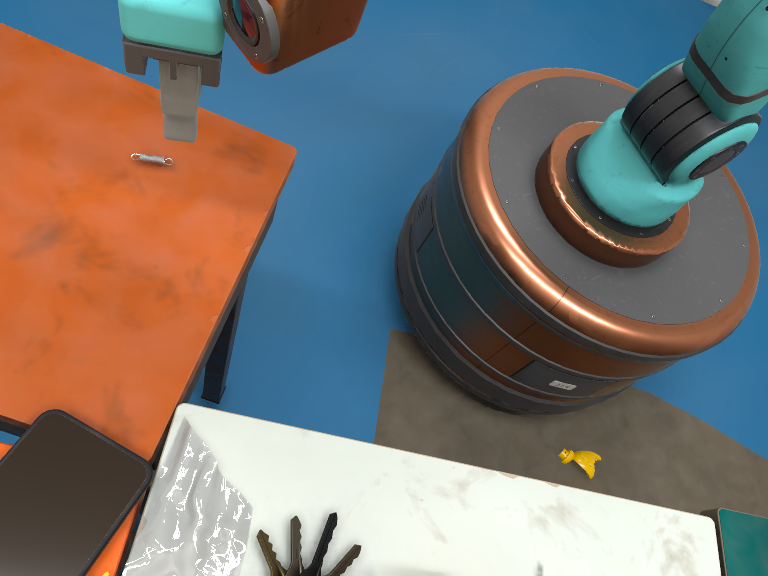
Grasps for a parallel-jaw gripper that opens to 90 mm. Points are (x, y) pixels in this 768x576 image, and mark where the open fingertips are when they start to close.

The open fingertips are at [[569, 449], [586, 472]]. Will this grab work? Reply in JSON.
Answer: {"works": false, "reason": "finger_hits_object"}

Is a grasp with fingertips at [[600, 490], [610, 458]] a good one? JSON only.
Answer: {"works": false, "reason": "misses"}

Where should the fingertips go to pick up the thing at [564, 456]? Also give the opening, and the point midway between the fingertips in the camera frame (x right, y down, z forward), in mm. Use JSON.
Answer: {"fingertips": [[564, 443], [591, 479]], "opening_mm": 89, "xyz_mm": [410, 366, 1268]}

